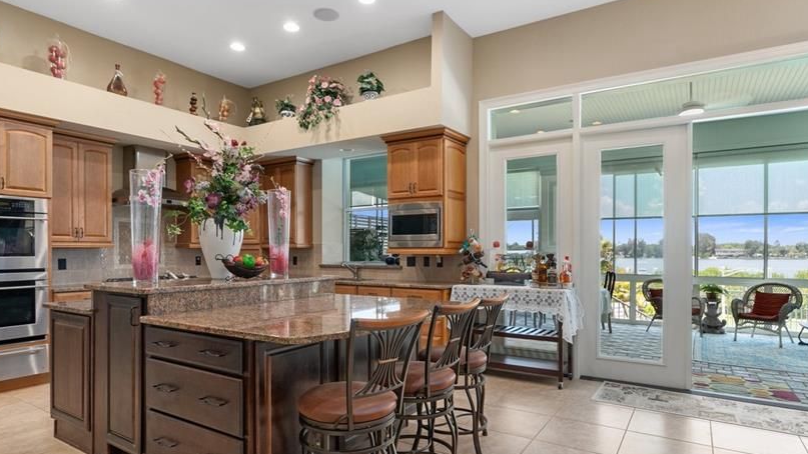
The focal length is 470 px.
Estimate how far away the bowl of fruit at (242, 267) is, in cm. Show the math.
Edges: (217, 260), (265, 260)
Physical span ≈ 32.2 cm
Apparent span = 265 - 217 = 48 px
Depth = focal length * physical span / apparent span = 470 * 32.2 / 48 = 315.3 cm
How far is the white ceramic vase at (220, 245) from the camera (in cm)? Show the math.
Edges: (213, 219), (213, 278)
Physical span ≈ 39.5 cm
Apparent span = 278 - 219 = 59 px
Depth = focal length * physical span / apparent span = 470 * 39.5 / 59 = 314.7 cm
